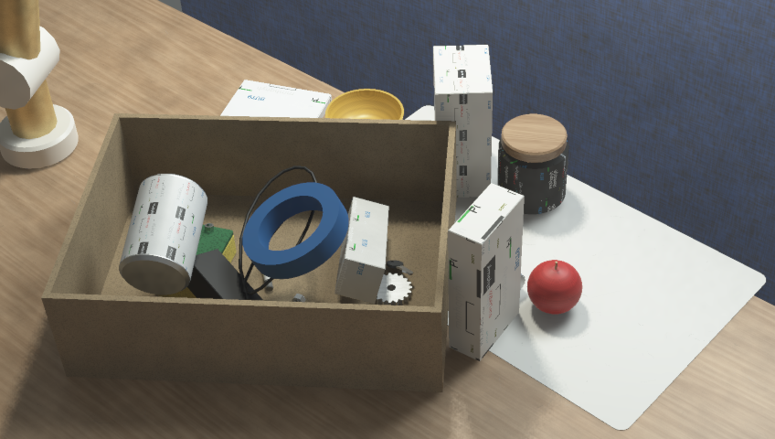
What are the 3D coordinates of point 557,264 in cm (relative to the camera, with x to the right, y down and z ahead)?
(18.3, 4.9, 137.1)

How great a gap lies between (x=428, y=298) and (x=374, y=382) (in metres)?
0.14

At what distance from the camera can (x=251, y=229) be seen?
1.36 m

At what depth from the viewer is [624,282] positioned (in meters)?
1.42

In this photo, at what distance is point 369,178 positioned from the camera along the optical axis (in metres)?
1.52

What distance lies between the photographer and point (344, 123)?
1.46 metres

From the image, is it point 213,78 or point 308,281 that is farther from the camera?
point 213,78

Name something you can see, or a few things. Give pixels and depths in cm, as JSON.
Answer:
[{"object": "box", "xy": [484, 271], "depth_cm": 126.3}]

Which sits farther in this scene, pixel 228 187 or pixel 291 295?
pixel 228 187

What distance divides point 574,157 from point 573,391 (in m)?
0.72

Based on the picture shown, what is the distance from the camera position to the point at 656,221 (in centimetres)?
149.4

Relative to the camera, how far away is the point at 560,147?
1.46 meters

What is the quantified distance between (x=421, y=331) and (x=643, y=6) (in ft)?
2.24

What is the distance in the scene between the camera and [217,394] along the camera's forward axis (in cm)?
132.8

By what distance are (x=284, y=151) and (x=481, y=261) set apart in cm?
35.3

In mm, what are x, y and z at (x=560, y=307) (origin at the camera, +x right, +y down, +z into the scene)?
(185, 94, 1364)

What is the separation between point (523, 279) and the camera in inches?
55.46

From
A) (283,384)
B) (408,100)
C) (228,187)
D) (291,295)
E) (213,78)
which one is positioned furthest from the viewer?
(408,100)
